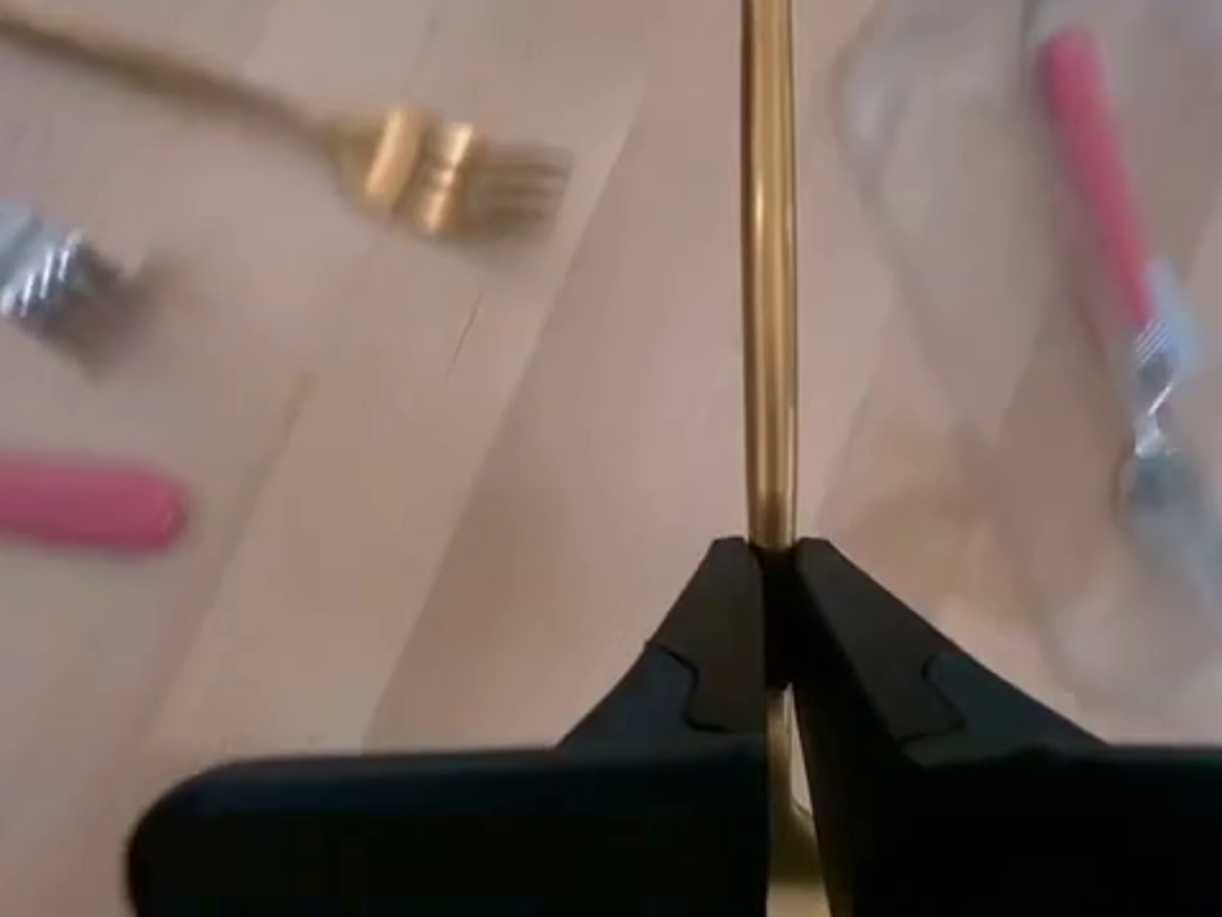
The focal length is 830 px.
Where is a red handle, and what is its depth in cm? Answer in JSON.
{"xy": [67, 505], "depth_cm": 19.1}
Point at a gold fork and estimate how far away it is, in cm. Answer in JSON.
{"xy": [441, 179], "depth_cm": 21.6}
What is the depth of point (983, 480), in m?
0.255
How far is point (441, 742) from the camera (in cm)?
21.3
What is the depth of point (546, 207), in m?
0.226
